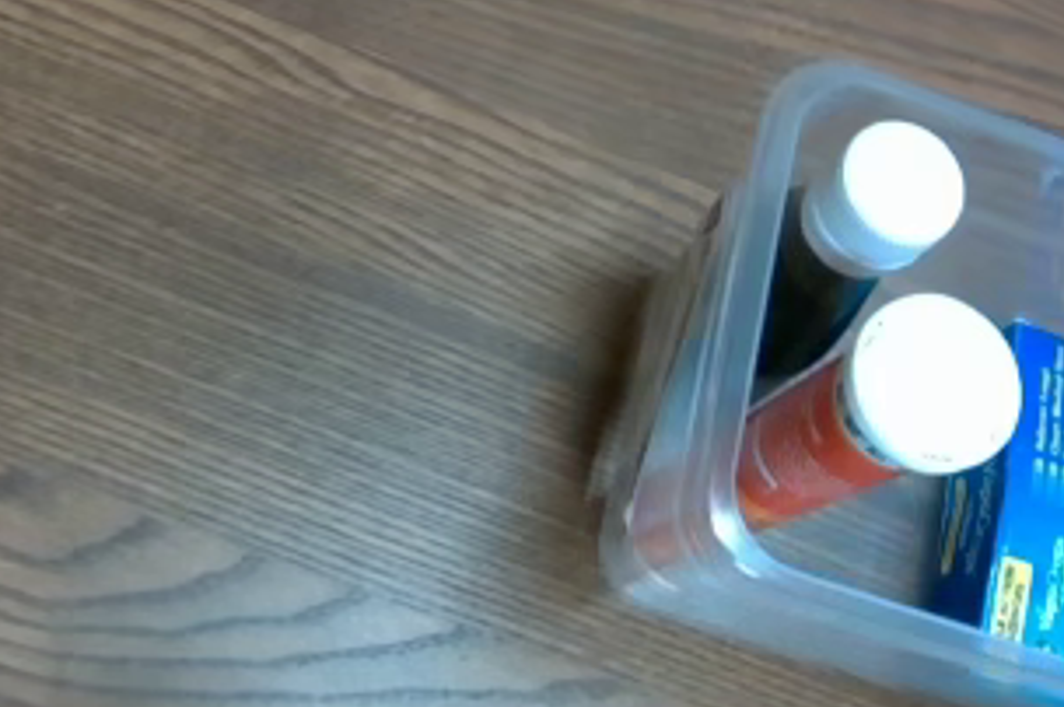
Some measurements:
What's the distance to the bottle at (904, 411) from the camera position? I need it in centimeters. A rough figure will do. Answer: Around 21 cm.
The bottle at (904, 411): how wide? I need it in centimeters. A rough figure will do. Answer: Around 3 cm.
